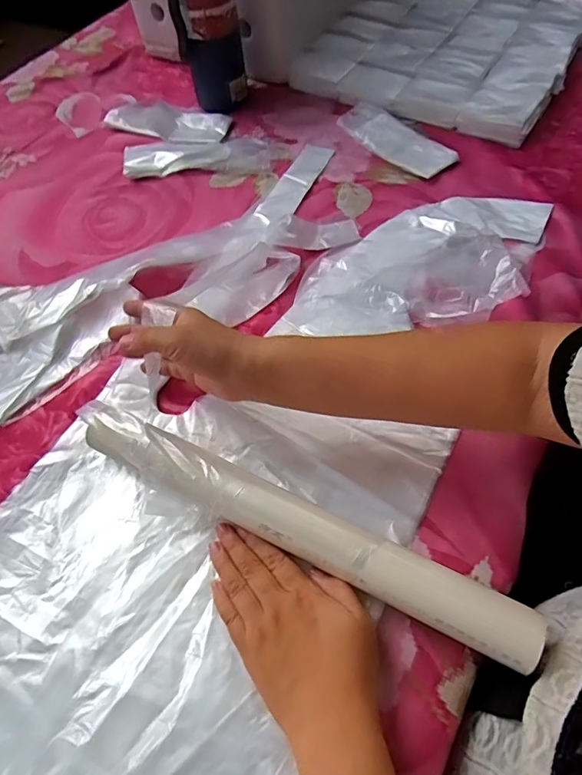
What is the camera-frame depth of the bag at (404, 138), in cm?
59.9
